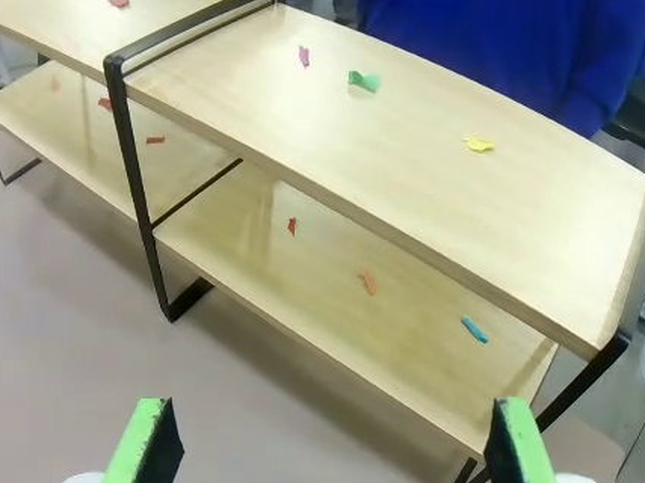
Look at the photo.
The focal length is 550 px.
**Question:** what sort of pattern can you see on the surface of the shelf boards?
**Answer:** they have a faint, pale wood-grain look.

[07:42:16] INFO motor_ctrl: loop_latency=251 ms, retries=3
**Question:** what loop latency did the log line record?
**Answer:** the log line recorded a loop latency of 251 ms.

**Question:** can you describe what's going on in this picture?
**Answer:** a gripper with bright green and black fingertips is facing a low shelf unit with pale wooden boards and a black metal frame. small scraps in different colours are scattered over the upper and lower boards. something bright blue, possibly someone's clothing, is behind the unit, and the floor is a plain greyish colour.

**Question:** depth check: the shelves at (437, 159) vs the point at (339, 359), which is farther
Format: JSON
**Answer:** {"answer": "point at (339, 359)"}

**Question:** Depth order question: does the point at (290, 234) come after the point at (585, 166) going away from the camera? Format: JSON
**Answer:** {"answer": true}

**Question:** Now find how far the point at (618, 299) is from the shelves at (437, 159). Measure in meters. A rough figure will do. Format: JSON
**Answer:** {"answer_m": 0.16}

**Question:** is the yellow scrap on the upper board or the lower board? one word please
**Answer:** upper

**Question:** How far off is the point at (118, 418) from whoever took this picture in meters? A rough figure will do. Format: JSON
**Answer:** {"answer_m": 0.56}

